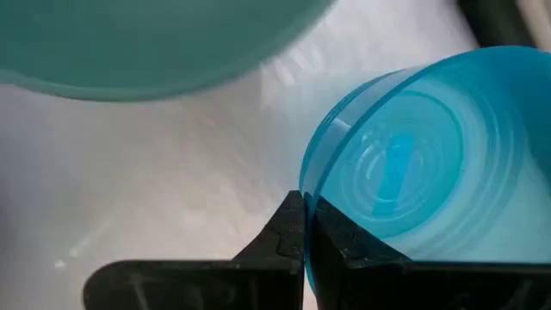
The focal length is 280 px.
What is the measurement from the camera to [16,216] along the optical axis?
151mm

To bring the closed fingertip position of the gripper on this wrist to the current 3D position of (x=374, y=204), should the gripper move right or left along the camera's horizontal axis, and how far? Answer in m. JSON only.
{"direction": "right", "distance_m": 0.038}

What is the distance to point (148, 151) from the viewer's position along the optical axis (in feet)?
0.52

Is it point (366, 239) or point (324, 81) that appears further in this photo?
point (324, 81)

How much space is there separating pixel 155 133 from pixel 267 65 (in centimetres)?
7.4

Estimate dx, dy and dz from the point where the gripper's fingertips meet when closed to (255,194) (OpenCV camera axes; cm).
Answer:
(-2.5, 0.5, 6.6)

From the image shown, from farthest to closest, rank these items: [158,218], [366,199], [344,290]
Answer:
[158,218]
[366,199]
[344,290]

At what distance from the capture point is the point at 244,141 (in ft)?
0.55

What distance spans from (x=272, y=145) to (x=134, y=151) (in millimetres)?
79

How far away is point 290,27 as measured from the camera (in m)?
0.09

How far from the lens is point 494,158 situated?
140 millimetres

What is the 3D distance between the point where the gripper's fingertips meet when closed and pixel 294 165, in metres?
0.07

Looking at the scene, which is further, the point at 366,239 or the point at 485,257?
the point at 485,257

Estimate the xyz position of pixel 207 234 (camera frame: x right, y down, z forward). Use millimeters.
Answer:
(-44, 49, 175)

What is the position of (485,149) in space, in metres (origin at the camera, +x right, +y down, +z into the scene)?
(0.105, -0.003, 0.139)

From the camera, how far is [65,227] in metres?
0.16

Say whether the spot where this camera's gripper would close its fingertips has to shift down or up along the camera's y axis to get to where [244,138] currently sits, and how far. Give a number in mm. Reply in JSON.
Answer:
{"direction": "up", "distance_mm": 29}

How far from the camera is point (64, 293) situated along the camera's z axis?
16.5cm

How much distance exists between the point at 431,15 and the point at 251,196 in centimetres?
15.8

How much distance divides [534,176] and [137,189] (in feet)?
0.69

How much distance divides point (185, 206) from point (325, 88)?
4.36 inches

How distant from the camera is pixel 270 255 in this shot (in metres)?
0.06

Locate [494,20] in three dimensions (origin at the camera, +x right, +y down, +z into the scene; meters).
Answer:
(0.131, -0.082, 0.167)

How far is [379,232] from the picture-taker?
14.5 cm

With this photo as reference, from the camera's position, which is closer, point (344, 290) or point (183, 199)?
point (344, 290)

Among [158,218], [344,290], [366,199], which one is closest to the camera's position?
[344,290]

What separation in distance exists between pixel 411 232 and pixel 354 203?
40 millimetres
